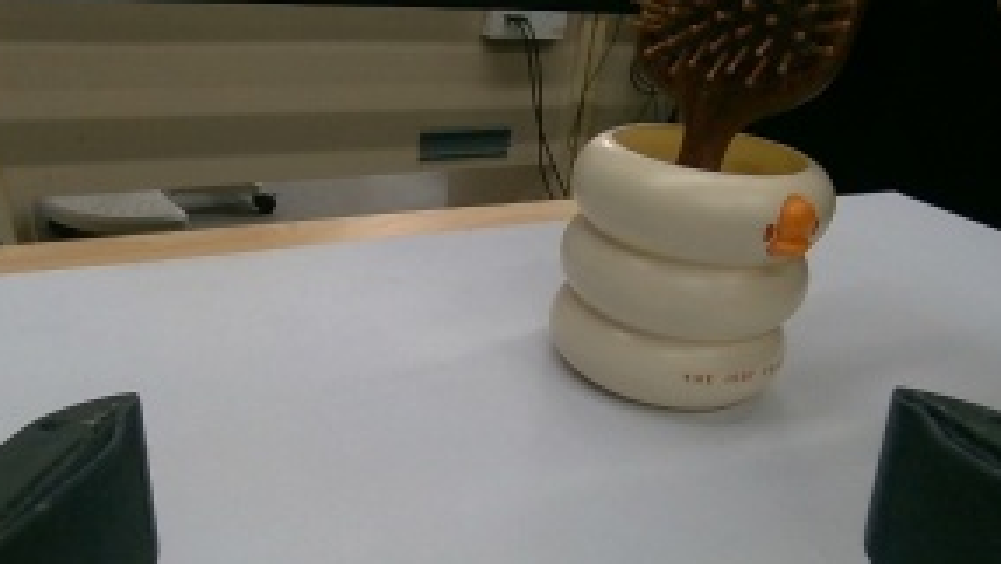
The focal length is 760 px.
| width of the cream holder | 9.5 cm |
